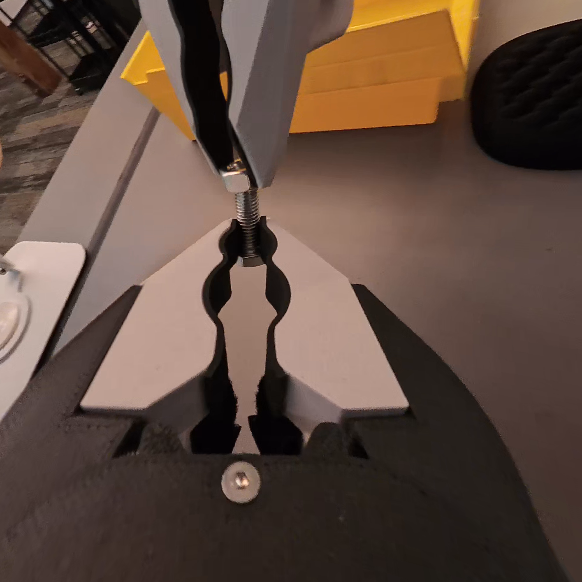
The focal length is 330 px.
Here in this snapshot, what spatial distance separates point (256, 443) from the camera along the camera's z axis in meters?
0.238

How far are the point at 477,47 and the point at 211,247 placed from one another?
0.335 metres

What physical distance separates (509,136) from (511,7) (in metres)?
0.166

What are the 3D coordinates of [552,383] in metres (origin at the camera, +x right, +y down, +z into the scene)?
(0.137, 0.046, 0.204)

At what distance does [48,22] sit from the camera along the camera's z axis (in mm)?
1675

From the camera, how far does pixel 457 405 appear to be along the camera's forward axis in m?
0.072

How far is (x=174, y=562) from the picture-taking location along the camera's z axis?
46mm

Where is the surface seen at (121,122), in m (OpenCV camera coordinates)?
(-0.257, -0.255, 0.440)

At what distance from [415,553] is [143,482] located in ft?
0.126

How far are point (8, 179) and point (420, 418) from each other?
2.863m

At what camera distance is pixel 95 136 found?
45.0 centimetres

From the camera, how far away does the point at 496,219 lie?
24.0 centimetres

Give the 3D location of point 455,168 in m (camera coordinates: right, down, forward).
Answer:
(0.123, -0.097, 0.261)

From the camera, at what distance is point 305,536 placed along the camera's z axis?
5.0 centimetres

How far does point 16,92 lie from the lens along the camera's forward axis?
2.519 meters

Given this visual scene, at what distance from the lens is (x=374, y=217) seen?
0.268 meters
